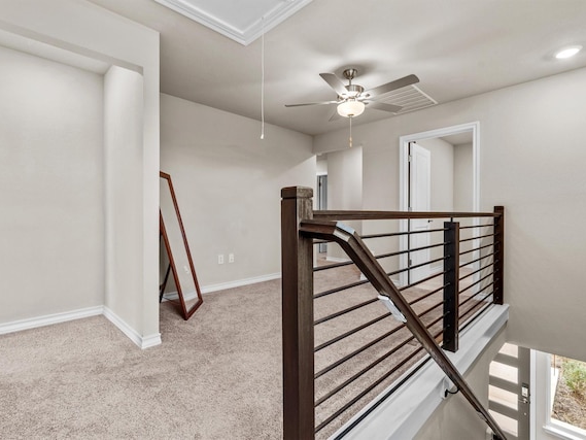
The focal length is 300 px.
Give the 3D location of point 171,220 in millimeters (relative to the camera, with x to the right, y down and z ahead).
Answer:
(-1374, 1, 3304)

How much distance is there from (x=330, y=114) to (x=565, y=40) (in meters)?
2.28

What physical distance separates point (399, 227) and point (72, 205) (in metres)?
3.86

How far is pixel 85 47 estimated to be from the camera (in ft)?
6.06

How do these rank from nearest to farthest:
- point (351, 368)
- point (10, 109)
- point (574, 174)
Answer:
point (351, 368) < point (10, 109) < point (574, 174)

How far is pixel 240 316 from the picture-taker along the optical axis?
288cm

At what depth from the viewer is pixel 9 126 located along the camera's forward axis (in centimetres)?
237

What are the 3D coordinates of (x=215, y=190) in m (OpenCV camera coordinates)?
(-1.00, -0.38, 3.80)

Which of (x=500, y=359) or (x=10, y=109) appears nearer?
(x=10, y=109)

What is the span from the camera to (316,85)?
10.3ft

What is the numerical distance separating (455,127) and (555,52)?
1.10 meters

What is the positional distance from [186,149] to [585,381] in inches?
259

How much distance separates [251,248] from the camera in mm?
4228

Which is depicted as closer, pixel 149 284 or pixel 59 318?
pixel 149 284

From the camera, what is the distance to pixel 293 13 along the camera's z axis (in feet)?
6.58

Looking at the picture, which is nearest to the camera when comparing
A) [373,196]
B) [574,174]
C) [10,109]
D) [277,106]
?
[10,109]

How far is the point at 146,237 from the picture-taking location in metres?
2.15

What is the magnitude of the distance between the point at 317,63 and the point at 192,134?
5.73 ft

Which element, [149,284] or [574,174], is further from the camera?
[574,174]

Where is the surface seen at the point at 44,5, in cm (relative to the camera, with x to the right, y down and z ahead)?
(-145, -125, 168)

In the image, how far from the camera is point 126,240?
241cm

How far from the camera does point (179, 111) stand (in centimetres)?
346

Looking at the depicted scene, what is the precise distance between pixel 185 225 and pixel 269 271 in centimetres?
150
